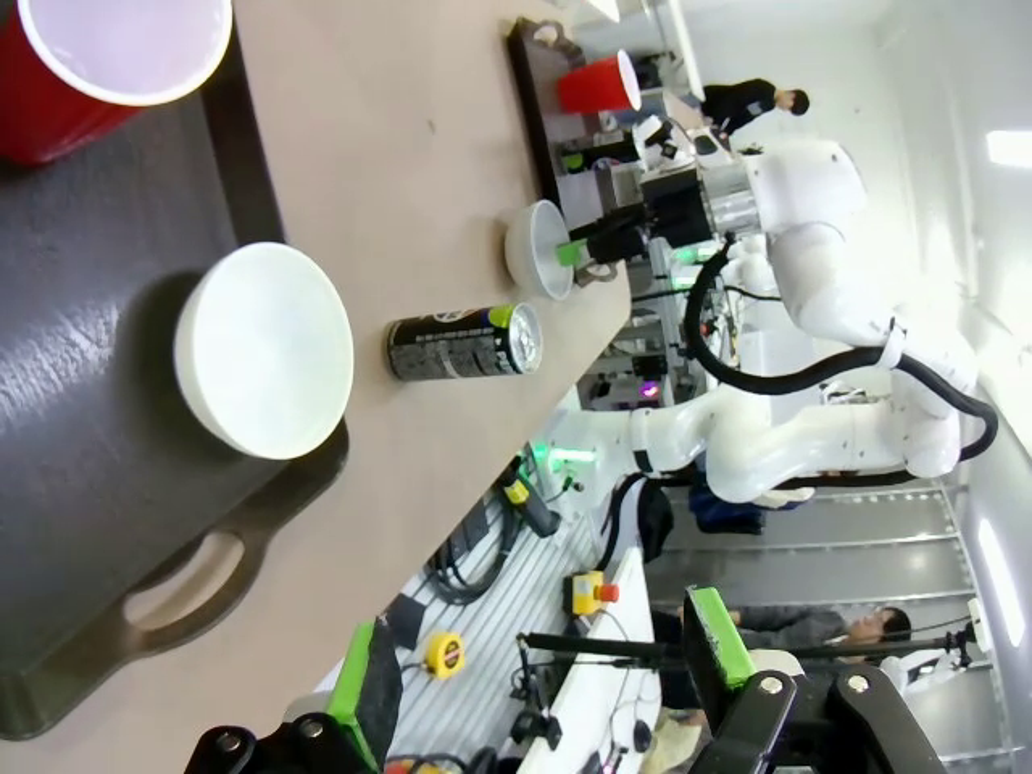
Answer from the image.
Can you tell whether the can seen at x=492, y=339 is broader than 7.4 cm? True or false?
False
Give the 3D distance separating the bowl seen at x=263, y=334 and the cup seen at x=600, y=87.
They're about 65.9 cm apart.
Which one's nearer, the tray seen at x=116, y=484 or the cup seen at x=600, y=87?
The tray is closer.
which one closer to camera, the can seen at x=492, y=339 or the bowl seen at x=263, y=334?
The bowl, by the look of it.
